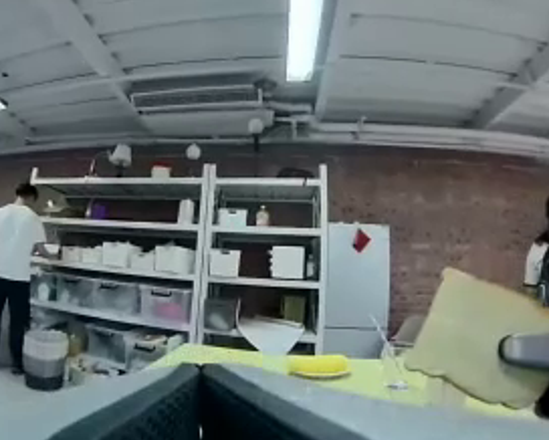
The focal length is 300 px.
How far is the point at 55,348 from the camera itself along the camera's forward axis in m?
1.793

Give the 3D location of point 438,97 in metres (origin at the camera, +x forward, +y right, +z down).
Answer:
(3.088, 1.793, -1.265)

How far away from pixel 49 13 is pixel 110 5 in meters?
0.459

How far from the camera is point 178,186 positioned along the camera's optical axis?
2736mm

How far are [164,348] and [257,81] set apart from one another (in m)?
2.216

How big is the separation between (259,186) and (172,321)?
54.83 inches

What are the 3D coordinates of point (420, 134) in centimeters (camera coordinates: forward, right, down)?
(313.2, 155.4, -87.6)

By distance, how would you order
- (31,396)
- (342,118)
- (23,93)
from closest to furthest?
(31,396) < (23,93) < (342,118)

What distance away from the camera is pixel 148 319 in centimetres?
230.5

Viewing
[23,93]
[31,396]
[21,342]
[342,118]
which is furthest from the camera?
[342,118]

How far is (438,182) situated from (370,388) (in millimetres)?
3266

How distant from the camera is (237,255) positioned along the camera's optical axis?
2435 mm

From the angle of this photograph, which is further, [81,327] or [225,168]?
[225,168]

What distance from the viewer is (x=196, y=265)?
243.7cm

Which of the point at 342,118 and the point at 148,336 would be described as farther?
the point at 342,118

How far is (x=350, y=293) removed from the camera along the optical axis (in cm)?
248.0

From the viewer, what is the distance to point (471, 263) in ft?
10.525

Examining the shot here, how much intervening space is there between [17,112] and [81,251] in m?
2.347

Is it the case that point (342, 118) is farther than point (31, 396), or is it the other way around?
point (342, 118)

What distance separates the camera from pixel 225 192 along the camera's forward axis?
293.7 cm

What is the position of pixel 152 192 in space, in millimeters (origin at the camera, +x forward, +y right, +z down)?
(2946, -1244, -285)

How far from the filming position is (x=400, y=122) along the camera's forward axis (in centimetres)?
355.7

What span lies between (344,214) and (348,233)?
73.0cm
